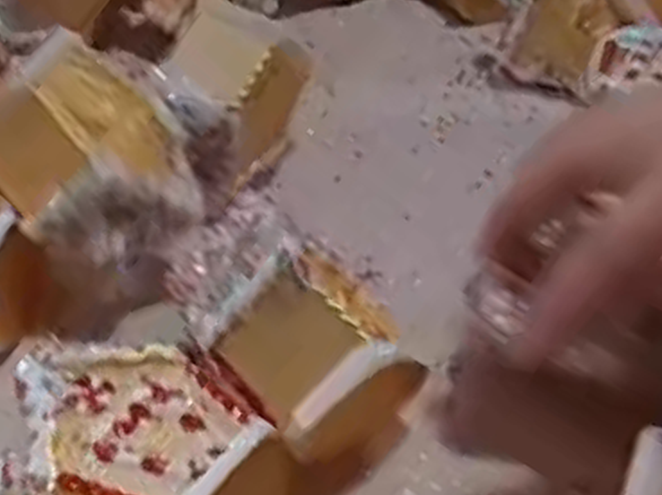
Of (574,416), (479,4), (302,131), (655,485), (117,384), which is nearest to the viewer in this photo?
(655,485)

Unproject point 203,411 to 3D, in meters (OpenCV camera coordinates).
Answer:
(-0.037, 0.047, 0.293)

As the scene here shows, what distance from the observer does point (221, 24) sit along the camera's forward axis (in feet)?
1.334

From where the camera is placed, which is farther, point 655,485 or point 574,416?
point 574,416

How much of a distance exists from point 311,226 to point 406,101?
0.331ft

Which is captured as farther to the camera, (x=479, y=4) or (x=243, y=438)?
(x=479, y=4)

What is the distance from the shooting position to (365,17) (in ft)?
1.811

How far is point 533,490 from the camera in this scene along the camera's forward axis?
0.325 meters

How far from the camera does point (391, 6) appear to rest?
1.857 ft

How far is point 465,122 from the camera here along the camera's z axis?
480 millimetres

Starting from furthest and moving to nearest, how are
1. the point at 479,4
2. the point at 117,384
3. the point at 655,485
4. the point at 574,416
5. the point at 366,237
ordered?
1. the point at 479,4
2. the point at 366,237
3. the point at 574,416
4. the point at 117,384
5. the point at 655,485

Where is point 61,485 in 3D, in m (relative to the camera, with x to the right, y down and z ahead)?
(-0.074, 0.065, 0.276)

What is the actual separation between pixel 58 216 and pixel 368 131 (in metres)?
0.179

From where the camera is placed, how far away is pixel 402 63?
1.705 ft

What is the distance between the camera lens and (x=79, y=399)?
29.6cm

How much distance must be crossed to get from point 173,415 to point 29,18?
0.316 m

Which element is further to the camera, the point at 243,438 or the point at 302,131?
the point at 302,131

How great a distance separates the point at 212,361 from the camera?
1.008ft

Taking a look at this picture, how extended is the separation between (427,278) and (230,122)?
0.327 ft

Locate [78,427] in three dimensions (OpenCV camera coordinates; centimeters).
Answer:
(-7.2, 5.2, 28.9)

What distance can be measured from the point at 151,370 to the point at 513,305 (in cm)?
11.1

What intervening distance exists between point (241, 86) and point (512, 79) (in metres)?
0.159

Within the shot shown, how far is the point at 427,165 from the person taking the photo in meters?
0.461
